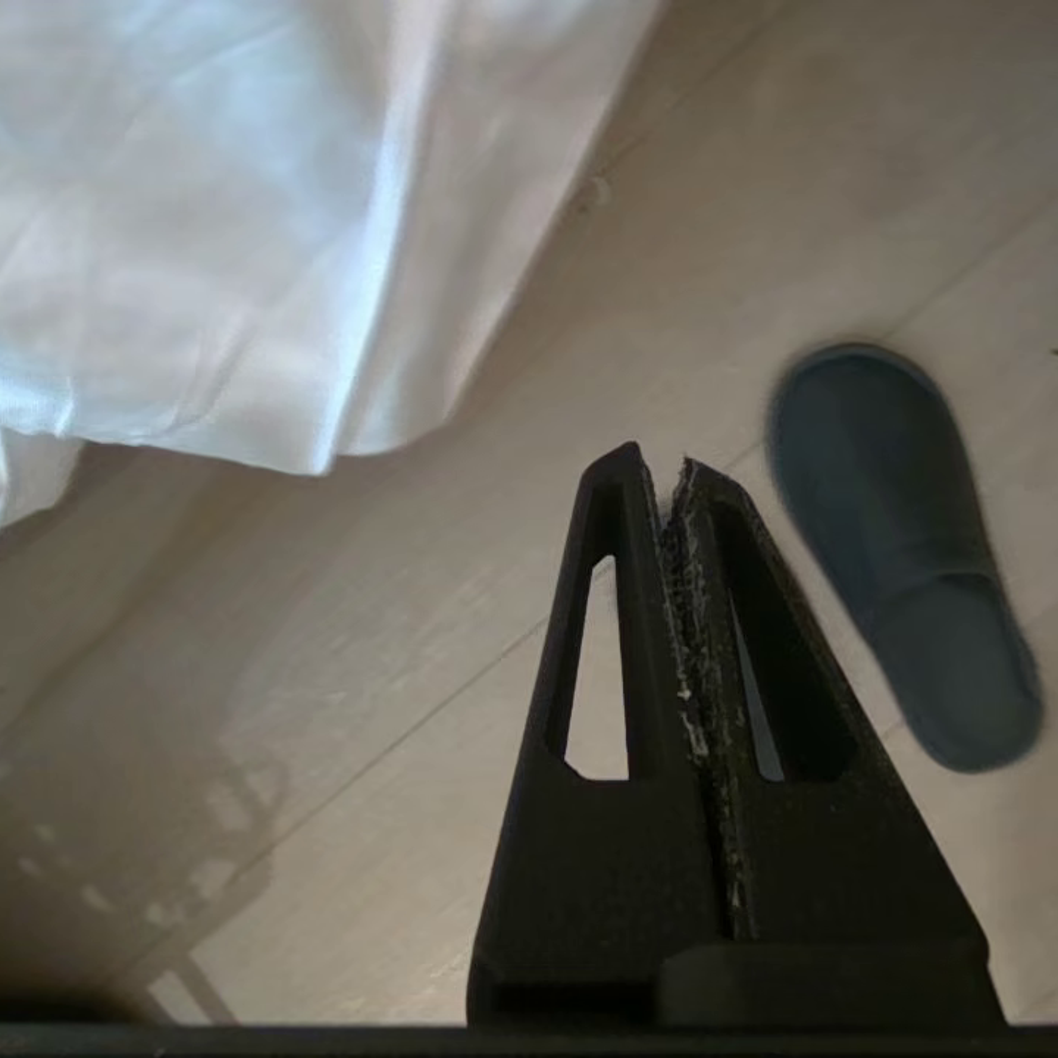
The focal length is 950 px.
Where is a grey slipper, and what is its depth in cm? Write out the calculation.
Position in the image: (904, 550)
Endpoints: (814, 353), (1018, 760)
Size in the image = sqrt((1018 - 814)^2 + (760 - 353)^2) = 455 px
Physical size ≈ 29.2 cm
Depth = focal length * physical size / size in the image = 950 * 29.2 / 455 = 61.0 cm
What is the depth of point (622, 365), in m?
0.62
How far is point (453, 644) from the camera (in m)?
0.66
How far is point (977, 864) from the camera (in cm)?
62.7
